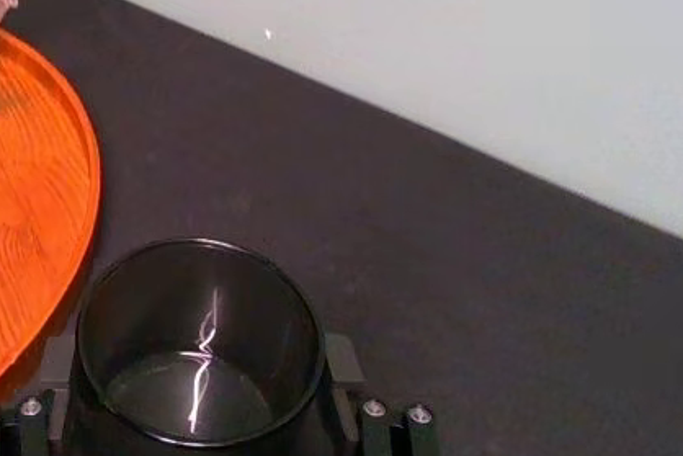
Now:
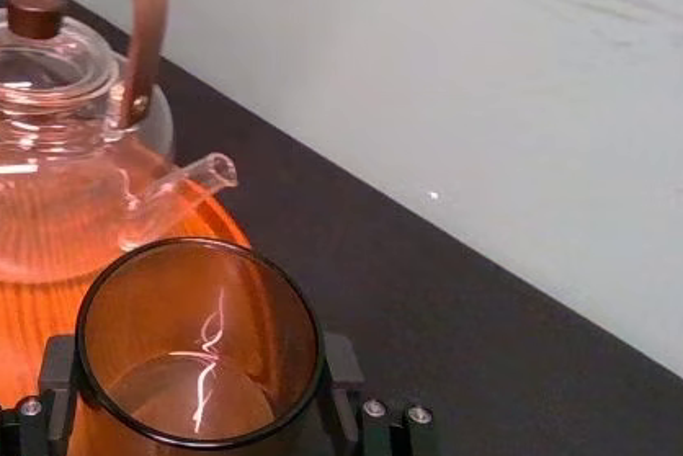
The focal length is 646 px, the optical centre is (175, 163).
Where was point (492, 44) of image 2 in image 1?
out of view
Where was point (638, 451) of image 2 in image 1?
[444, 215]
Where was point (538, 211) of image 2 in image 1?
[357, 28]
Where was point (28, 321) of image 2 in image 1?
out of view
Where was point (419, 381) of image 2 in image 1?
[243, 185]
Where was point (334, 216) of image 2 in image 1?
[170, 64]
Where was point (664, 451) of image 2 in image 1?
[467, 212]
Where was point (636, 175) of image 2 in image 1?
out of view
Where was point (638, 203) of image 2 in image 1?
out of view
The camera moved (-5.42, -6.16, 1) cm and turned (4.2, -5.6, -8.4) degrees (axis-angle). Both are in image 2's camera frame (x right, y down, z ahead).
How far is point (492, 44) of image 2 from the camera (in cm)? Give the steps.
Same point in image 1: out of view, so can't triangulate
Depth ≈ 35.8 cm
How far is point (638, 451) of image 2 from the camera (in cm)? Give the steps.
Same point in image 1: (444, 215)
Lens distortion: small
With the camera's turn undone = (444, 215) rotated by (-4.2, 5.6, 8.4) degrees = (510, 313)
Shift in y = 313 - 451 = -138 px
Pixels from centre = 313 - 163 = 150 px
Depth = (focal length × move down - pixels from centre × move ahead) / shift = (646 × (-6.16) - 150 × 1) / (-138) = (-3979.36 - 150) / (-138) = -4129.36 / (-138) = 29.9 cm
